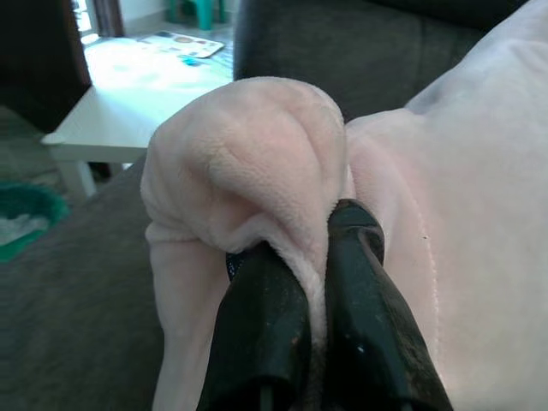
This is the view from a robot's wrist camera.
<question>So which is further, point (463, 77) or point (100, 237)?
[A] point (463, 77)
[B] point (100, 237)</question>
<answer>[B] point (100, 237)</answer>
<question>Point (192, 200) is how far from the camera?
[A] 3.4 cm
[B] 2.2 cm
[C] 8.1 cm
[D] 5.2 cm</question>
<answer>[C] 8.1 cm</answer>
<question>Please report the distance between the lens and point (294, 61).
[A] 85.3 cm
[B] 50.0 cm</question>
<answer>[B] 50.0 cm</answer>
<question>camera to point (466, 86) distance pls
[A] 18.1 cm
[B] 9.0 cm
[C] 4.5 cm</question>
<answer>[A] 18.1 cm</answer>
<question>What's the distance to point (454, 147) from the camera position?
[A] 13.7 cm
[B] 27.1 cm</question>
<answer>[A] 13.7 cm</answer>
